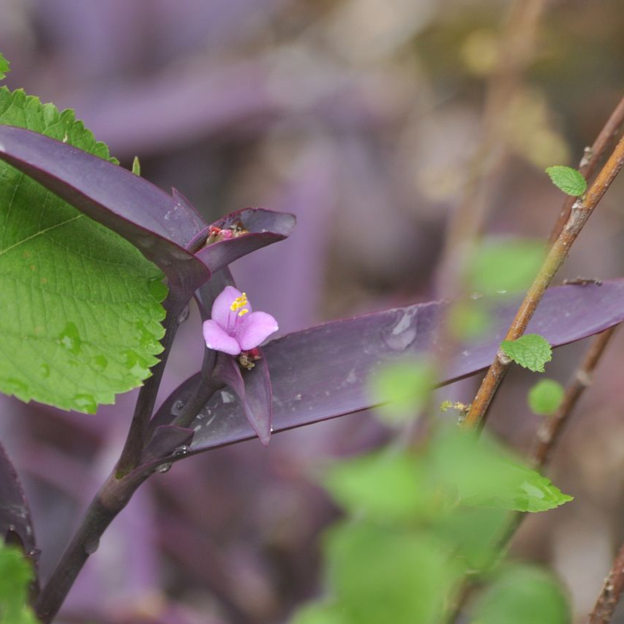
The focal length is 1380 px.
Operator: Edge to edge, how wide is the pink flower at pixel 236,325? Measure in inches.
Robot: ~0.7 inches.
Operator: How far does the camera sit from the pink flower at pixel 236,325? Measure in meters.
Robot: ~0.368 meters.
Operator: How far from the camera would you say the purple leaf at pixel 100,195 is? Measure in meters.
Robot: ~0.355 meters.
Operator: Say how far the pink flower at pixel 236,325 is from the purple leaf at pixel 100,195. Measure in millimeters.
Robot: ~50 millimeters.
